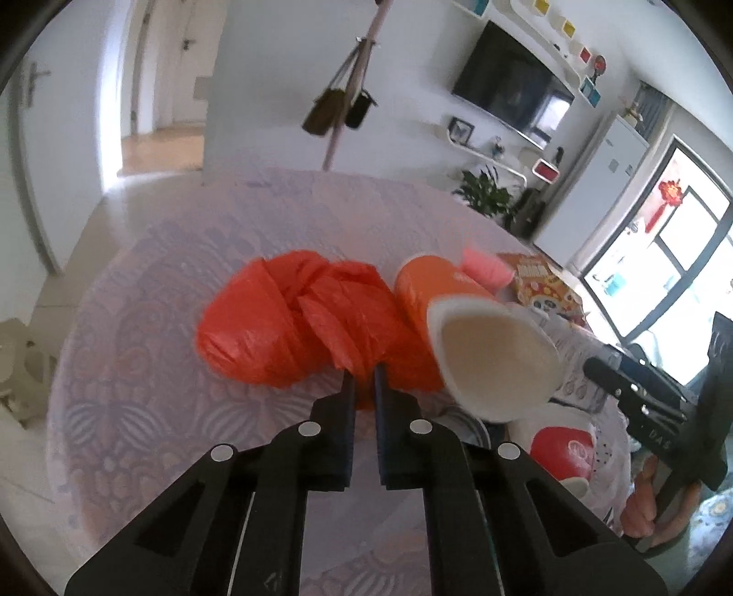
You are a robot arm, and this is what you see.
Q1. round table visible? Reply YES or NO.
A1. YES

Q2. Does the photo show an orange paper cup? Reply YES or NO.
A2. YES

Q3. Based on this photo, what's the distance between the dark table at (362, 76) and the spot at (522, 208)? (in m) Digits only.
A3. Not in frame

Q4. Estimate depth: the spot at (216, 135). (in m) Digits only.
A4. 1.197

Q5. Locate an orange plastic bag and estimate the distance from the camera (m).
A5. (293, 330), 0.122 metres

